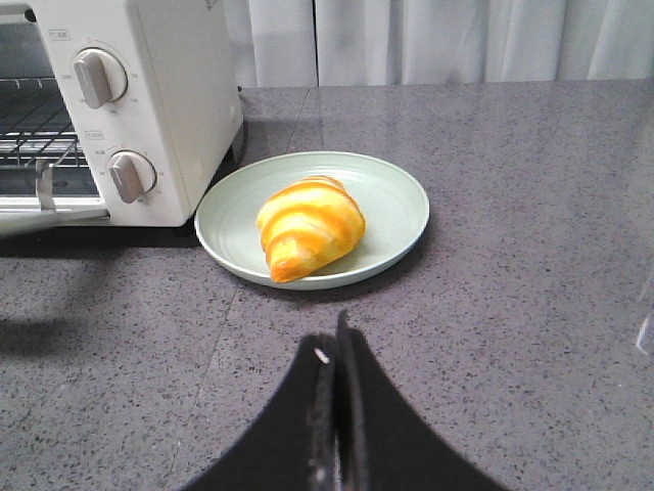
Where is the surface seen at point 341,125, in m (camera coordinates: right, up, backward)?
(0.022, 0.134, -0.621)

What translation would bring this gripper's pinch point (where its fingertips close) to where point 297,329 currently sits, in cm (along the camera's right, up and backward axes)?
(-2.1, -3.4, -23.1)

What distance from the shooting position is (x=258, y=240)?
425 mm

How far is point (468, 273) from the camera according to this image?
1.261ft

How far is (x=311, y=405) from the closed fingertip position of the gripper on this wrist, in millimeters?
35

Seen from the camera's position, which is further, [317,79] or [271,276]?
[317,79]

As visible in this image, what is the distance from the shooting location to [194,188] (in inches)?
16.47

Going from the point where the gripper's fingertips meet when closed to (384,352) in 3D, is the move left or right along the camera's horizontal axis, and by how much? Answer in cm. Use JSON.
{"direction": "right", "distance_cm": 3.7}

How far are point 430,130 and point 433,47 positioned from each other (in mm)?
165

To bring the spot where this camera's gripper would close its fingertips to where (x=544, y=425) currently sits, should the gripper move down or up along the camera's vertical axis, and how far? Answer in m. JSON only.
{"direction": "down", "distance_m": 0.073}

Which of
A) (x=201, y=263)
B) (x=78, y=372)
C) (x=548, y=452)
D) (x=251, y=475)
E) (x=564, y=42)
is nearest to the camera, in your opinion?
(x=251, y=475)

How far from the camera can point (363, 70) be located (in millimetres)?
719

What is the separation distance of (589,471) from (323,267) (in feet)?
0.641

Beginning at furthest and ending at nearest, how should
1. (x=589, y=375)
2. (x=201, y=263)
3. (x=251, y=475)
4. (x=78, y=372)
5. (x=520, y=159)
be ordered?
(x=520, y=159)
(x=201, y=263)
(x=78, y=372)
(x=589, y=375)
(x=251, y=475)

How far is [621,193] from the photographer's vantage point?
0.462 m

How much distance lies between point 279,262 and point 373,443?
0.267 meters

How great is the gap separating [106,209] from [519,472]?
1.135 ft

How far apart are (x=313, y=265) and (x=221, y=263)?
0.072 meters

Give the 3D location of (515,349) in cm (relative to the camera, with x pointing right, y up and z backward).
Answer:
(12.2, -7.4, -32.3)

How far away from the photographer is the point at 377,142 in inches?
22.71

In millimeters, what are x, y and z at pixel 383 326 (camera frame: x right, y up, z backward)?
(41, -64, -345)

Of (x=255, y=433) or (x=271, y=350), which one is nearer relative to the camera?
(x=255, y=433)

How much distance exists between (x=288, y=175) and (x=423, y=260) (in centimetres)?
16.6

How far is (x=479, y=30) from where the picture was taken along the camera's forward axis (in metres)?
0.679

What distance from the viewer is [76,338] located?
13.88 inches

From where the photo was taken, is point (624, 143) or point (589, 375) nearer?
point (589, 375)

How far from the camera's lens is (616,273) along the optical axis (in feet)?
1.235
